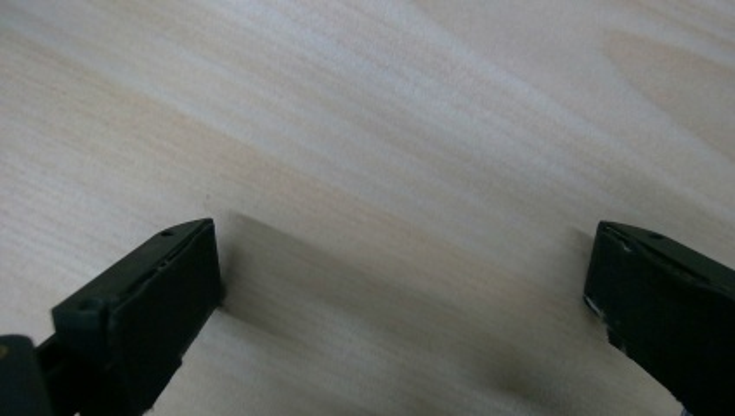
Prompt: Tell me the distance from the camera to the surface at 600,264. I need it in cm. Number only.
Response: 8.1

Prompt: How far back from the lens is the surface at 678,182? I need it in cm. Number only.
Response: 9.7

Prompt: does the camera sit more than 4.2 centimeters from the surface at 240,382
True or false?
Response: True

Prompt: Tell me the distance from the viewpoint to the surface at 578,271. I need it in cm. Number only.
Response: 9.7

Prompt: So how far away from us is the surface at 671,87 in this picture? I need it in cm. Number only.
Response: 9.7

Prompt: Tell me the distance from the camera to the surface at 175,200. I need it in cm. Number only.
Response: 9.9

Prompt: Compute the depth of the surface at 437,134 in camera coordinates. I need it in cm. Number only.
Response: 9.8

